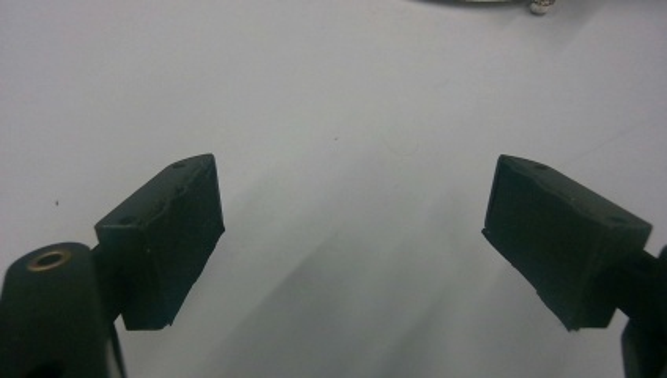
Question: Please tell me the depth of the point at 156,298 as seen from the camera. Give it in cm. Round it.
Answer: 7 cm

Question: What is the Euclidean distance between the point at 156,298 and the point at 510,200 (cm)? Round it.
Answer: 9 cm

Question: What's farther from the viewpoint: the point at 268,320 or the point at 510,200?
Answer: the point at 268,320

Question: How far apart are the point at 400,25 and the point at 268,320 in real space, point to point (cm)? Round it.
Answer: 18 cm

